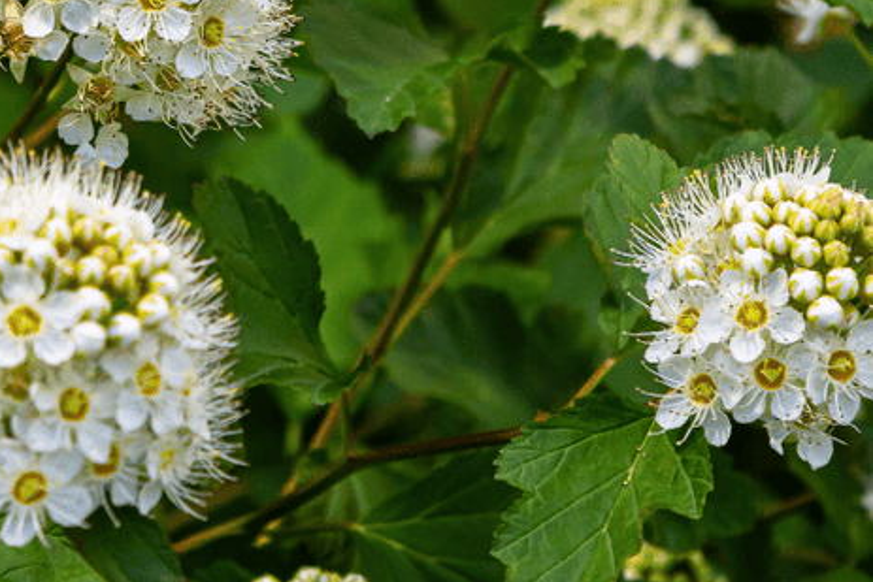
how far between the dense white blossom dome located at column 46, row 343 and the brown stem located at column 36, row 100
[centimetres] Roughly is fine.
About 4cm.

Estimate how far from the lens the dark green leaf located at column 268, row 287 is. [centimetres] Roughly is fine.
About 25cm.

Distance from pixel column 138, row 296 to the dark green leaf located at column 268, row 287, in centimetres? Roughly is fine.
About 4cm.

